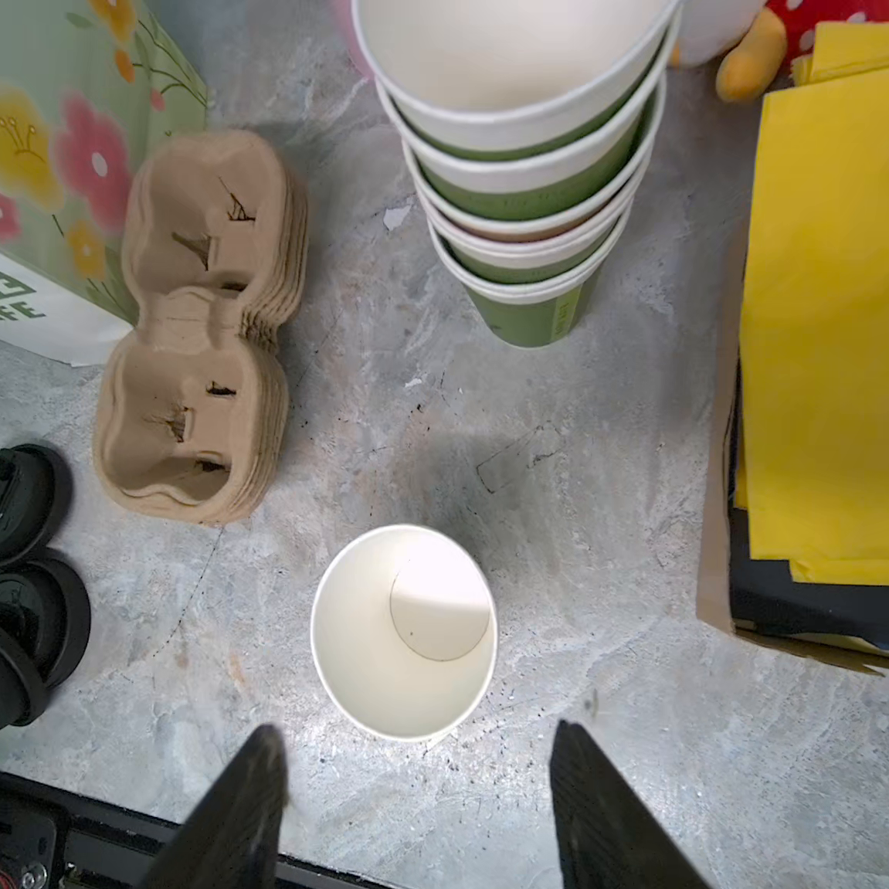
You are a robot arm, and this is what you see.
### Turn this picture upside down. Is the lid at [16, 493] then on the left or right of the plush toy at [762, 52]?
right

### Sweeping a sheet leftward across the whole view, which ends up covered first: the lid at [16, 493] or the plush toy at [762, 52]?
the plush toy

